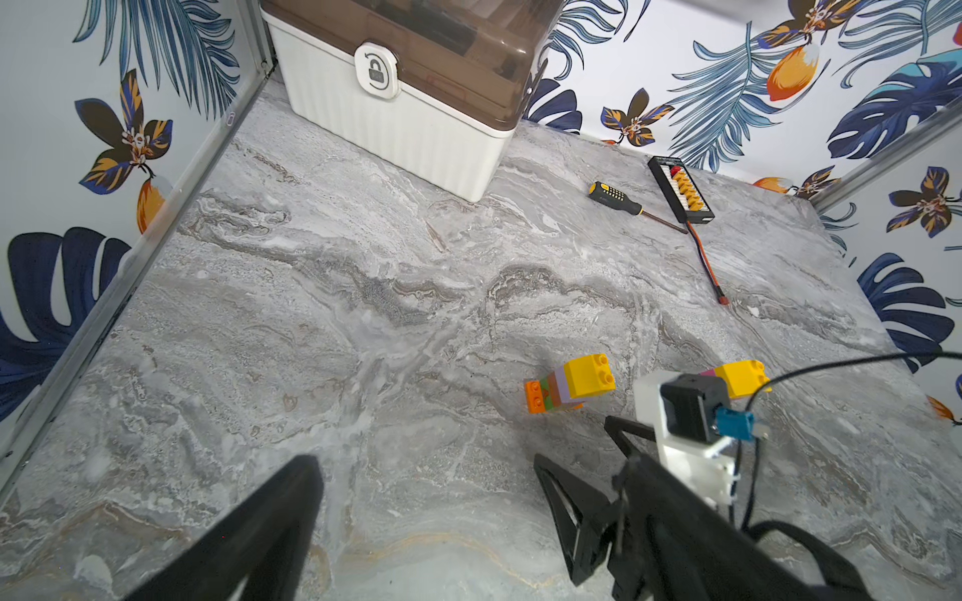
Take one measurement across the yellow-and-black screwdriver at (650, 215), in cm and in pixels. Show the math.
Physical size: about 19.4 cm
Opposite edges: (590, 187), (687, 233)
Size in the image = sqrt((687 - 590)^2 + (233 - 187)^2) = 107 px
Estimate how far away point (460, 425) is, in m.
0.352
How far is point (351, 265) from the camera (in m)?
0.408
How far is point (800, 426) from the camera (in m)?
0.451
